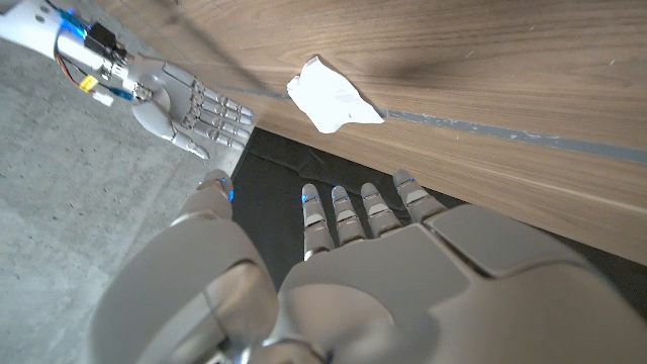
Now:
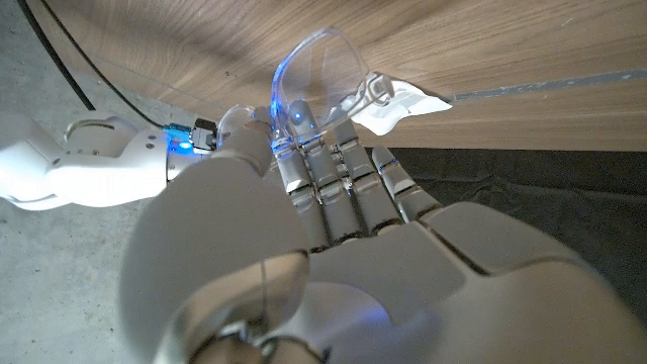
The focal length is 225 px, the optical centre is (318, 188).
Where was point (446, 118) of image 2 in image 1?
[382, 136]
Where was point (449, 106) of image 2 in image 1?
[381, 121]
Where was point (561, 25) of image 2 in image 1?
[465, 56]
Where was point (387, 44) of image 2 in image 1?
[326, 22]
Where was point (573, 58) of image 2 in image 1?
[475, 99]
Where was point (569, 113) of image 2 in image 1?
[475, 163]
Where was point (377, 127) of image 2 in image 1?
[319, 122]
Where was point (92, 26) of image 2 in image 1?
out of view
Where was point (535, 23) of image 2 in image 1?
[445, 45]
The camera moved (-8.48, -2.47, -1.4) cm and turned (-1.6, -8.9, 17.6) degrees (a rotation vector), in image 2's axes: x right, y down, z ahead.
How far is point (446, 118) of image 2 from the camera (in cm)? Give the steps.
Same point in image 1: (382, 136)
Lens distortion: small
Without the rotation = (382, 136) rotated by (1.6, 8.9, -17.6) degrees = (401, 103)
Disparity in x = 401 − 446 = -45 px
Pixels from centre = 401 − 318 = 83 px
Depth = (focal length × move right − pixels from centre × move ahead) ÷ disparity = (225 × (-8.48) − 83 × (-1.4)) ÷ (-45) = (-1908 − (-116.2)) ÷ (-45) = -1791.8 ÷ (-45) = 39.8 cm
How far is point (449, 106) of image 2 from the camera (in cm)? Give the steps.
Same point in image 1: (381, 121)
Lens distortion: small, but non-square pixels can throw off triangulation
Depth ≈ 34.2 cm
